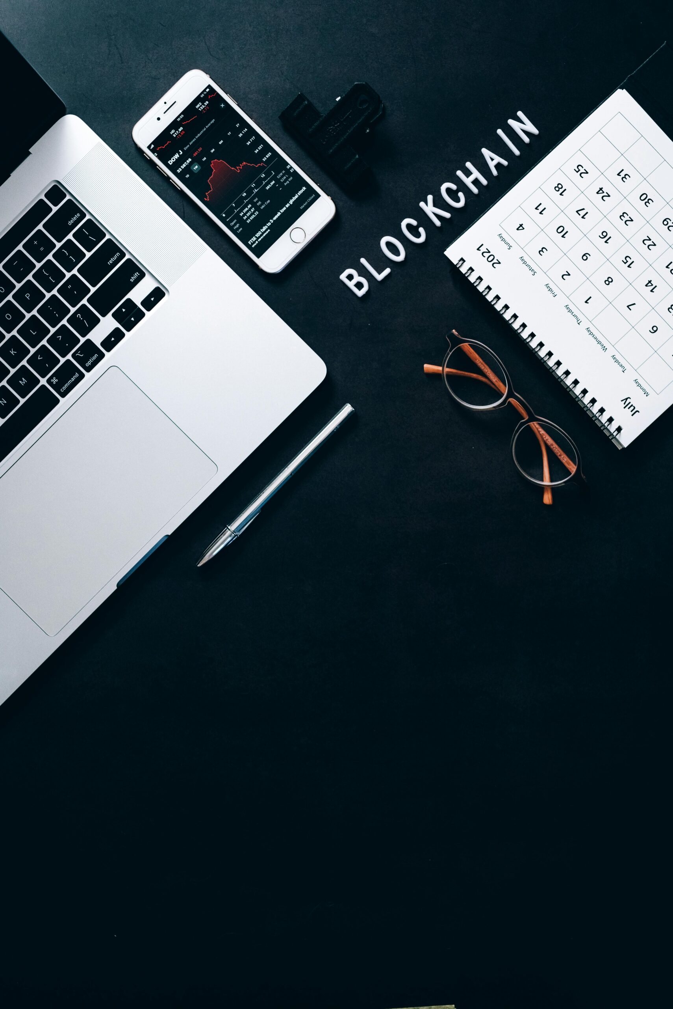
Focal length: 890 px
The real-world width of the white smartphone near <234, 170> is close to 0.06m.
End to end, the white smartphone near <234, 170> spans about 0.14m.
